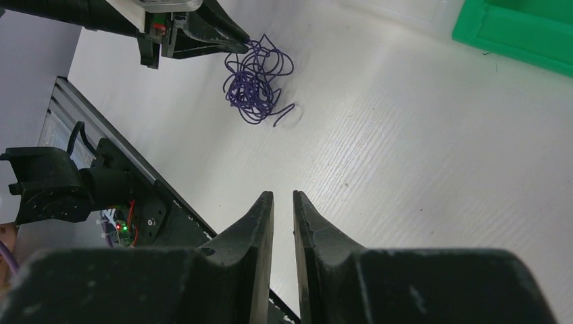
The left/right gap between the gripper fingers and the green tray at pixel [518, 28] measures 6.0 in right.
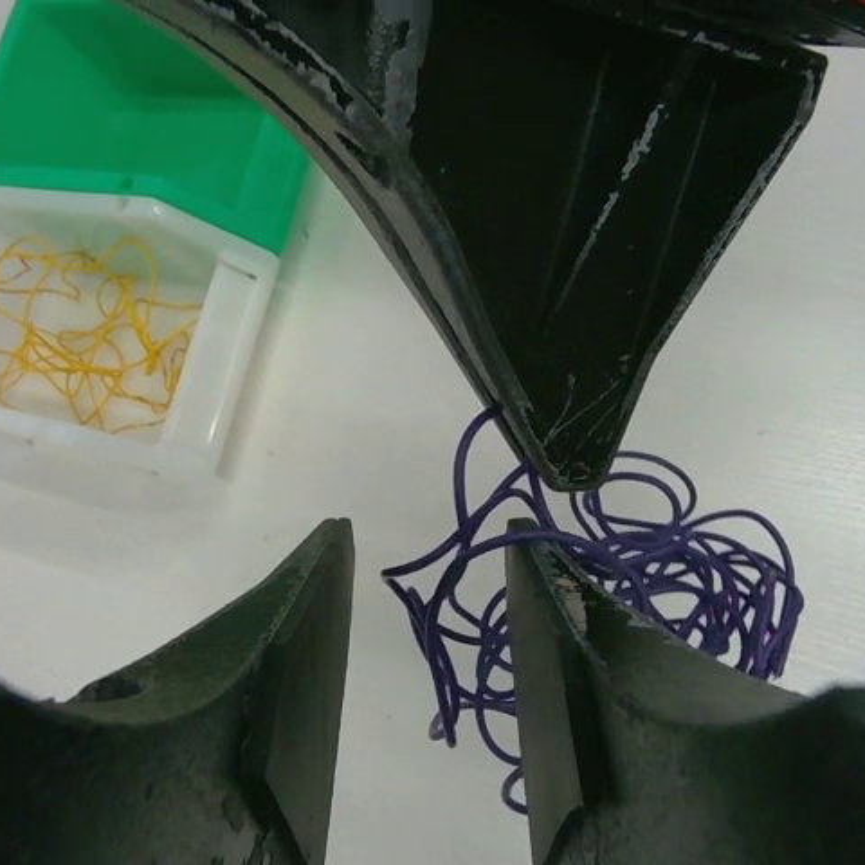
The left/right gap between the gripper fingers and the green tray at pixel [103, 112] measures 7.9 in left.
